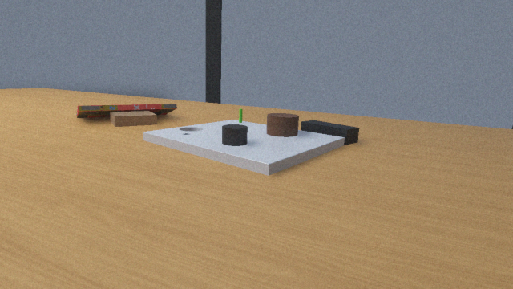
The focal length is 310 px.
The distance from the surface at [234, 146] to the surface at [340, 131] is 0.179 m.
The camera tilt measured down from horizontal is 13°.
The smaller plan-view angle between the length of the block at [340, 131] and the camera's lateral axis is 48°.
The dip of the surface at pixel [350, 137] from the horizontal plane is 90°.
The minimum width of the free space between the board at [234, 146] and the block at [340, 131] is 0.004 m.
